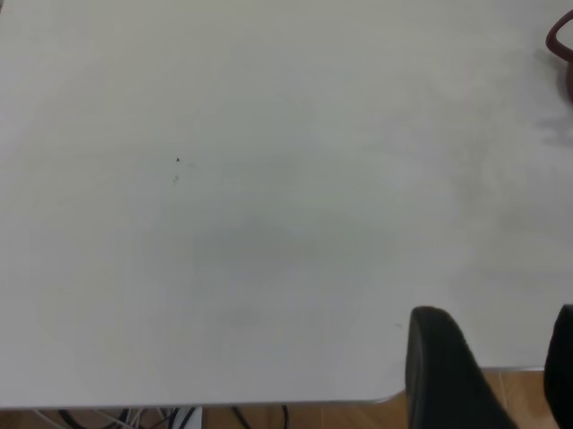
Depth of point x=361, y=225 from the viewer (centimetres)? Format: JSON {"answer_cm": 51.5}
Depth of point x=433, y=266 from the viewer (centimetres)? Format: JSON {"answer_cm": 49.8}
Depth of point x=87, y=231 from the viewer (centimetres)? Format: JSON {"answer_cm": 50.9}
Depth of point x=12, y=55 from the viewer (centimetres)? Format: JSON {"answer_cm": 60.2}
